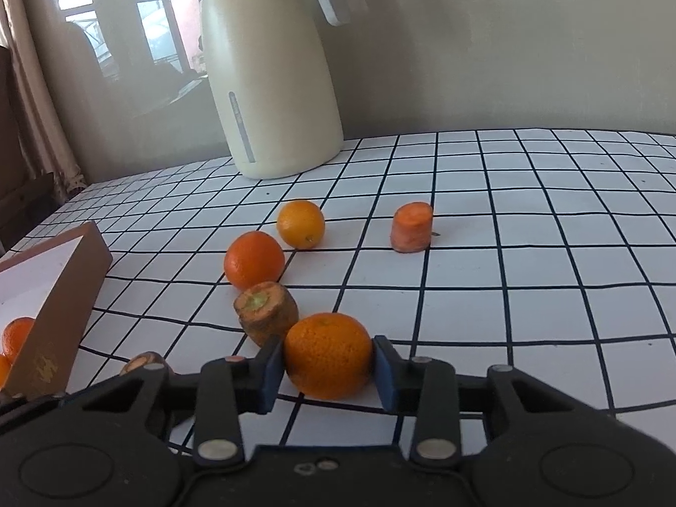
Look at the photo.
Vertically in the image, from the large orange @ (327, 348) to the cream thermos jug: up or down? up
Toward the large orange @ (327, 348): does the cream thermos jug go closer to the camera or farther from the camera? closer
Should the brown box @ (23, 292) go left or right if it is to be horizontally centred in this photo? right
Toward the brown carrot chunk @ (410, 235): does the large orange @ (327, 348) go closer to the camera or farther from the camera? farther
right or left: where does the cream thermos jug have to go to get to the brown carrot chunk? right
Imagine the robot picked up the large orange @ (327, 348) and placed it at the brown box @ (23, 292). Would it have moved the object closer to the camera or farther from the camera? farther
